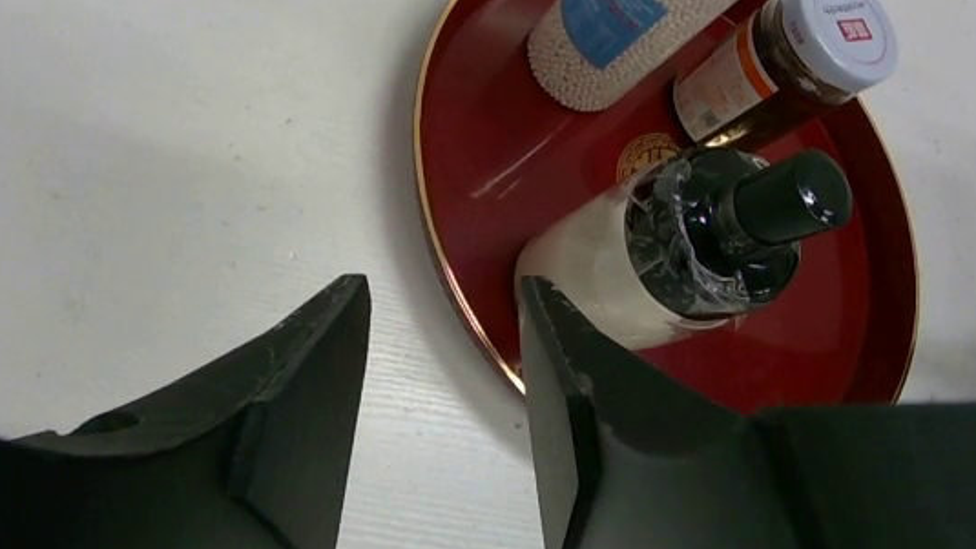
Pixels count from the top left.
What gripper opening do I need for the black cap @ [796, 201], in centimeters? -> 2.2 centimeters
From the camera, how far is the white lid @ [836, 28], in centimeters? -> 31.7 centimeters
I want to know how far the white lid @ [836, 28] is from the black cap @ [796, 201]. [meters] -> 0.156 meters
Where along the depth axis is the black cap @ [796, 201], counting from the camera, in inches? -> 8.0 inches
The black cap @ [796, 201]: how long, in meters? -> 0.032 meters
